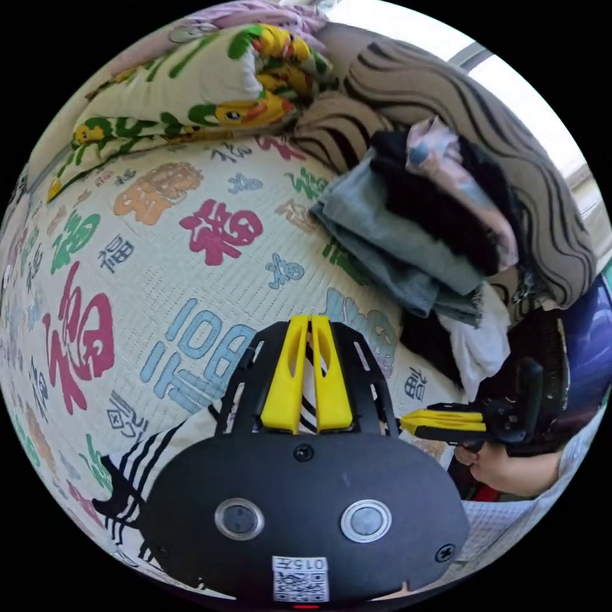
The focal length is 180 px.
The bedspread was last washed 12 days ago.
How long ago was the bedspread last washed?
12 days ago.

Quick one: depth of the spot at (218,250)? No need to be exact. Answer in a sentence.
The distance from the camera to the spot at (218,250) is 24 cm.

Which of the spot at (273,173) and the bedspread at (159,255) is the camera farther from? Answer in a sentence.
Comparing the bedspread at (159,255) and the spot at (273,173), the more distant object is the spot at (273,173).

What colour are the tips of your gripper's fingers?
Bright yellow.

What is the depth value of the spot at (359,157)? No need to be exact. Answer in a sentence.
From the viewpoint of this photo, the spot at (359,157) is 34 cm away.

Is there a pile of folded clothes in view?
Yes, there is a pile of clothes on the bed.

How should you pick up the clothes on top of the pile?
Pinch the fabric gently and lift slowly.

Okay, how far behind the spot at (347,188) does the spot at (367,270) sit? No need to be exact. Answer in a sentence.
The extra depth of the spot at (367,270) over the spot at (347,188) is 5 cm.

